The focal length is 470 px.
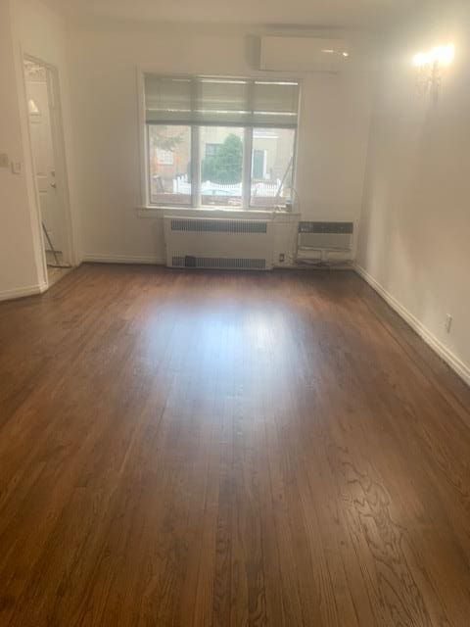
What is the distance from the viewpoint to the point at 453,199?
333cm

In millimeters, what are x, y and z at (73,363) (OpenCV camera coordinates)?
(-1106, 346, 3205)

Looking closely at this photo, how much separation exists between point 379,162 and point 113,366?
3626mm

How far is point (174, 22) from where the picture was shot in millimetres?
4809

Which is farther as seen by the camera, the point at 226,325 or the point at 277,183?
the point at 277,183

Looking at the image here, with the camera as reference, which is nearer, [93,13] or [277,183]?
[93,13]

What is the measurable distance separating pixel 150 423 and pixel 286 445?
29.1 inches

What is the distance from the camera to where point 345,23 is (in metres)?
4.66

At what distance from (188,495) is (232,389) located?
3.19ft

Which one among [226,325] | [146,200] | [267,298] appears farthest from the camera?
[146,200]

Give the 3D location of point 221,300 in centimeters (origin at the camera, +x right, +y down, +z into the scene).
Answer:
(-13, -13, 464)

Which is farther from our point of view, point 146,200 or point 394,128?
point 146,200

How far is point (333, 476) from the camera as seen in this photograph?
2.14m

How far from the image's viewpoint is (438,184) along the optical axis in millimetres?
3592

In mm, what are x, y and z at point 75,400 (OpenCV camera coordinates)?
(-934, 509, 2740)

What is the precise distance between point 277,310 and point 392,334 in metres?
1.07

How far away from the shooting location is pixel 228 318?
414 centimetres

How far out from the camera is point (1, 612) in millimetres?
1472

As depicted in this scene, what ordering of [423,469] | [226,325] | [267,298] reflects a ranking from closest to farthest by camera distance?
[423,469]
[226,325]
[267,298]

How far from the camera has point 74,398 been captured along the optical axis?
9.06 ft

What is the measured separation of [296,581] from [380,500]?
58 centimetres

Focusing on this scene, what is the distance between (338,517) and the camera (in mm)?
1899

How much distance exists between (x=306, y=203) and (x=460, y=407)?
3503 mm
